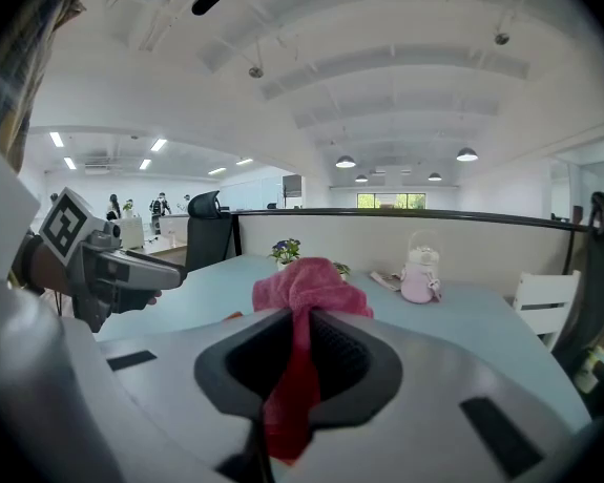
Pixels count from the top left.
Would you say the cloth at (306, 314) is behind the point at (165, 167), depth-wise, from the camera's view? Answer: No
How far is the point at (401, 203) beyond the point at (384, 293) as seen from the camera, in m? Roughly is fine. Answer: The extra depth of the point at (401, 203) over the point at (384, 293) is 4.6 m.
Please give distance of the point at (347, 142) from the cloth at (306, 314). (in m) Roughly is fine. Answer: Straight-line distance, the point at (347, 142) to the cloth at (306, 314): 5.5 m.
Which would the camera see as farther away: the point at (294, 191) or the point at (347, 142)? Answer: Of the pair the point at (294, 191) and the point at (347, 142), the one farther out is the point at (294, 191).
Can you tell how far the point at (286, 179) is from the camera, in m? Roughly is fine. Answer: From the lens, the point at (286, 179) is about 5.4 m away.
